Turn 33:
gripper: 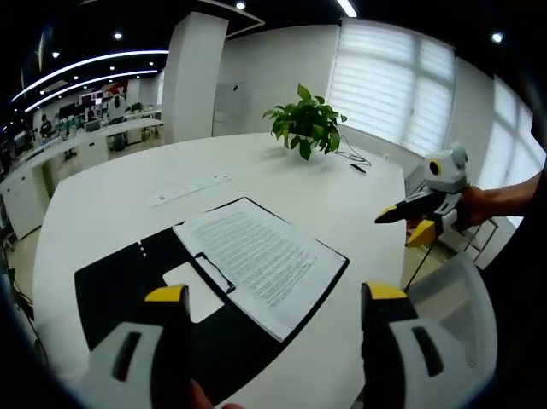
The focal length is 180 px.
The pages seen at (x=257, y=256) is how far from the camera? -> 0.32 m, roughly.
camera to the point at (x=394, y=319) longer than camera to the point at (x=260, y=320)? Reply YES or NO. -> NO
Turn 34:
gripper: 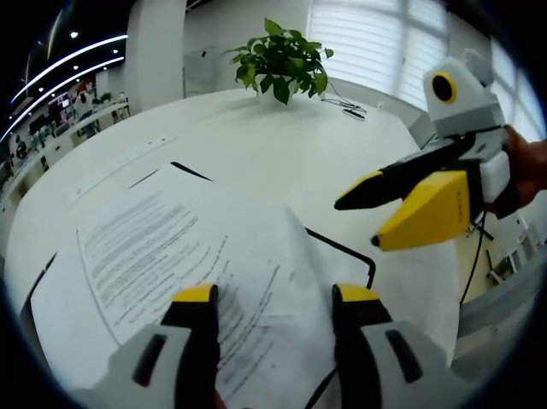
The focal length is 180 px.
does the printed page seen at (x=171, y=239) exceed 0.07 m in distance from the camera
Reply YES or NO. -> YES
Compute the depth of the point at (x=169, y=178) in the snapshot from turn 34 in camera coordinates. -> I'd estimate 0.22 m.
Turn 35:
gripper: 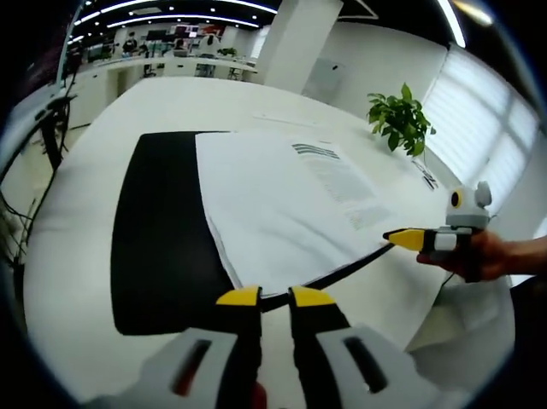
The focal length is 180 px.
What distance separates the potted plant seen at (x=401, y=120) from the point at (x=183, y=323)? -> roughly 1.00 m
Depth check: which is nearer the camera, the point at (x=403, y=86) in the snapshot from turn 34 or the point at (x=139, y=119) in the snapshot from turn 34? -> Closer: the point at (x=139, y=119) in the snapshot from turn 34
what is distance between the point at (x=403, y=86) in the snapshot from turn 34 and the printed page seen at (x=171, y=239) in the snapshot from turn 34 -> They're about 2.37 m apart.
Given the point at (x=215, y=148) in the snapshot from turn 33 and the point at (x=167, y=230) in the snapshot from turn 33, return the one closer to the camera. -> The point at (x=167, y=230) in the snapshot from turn 33, it seems.
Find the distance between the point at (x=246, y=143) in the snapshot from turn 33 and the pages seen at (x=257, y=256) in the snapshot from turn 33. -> Around 0.88 m.
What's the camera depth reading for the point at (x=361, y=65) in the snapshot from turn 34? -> 1.44 m, roughly.
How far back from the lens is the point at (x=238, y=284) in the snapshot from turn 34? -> Somewhere near 0.12 m.
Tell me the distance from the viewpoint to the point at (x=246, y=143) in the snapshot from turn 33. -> 1.05 m from the camera.
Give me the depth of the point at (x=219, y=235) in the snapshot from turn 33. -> Around 0.34 m.
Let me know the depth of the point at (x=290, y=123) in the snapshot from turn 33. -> 0.80 m or so.
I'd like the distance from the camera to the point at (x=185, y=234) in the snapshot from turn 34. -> I'd estimate 0.15 m.
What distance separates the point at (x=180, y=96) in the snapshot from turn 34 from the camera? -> Somewhere near 2.17 m.
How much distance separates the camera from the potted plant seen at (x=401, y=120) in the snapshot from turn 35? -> Close to 0.64 m.
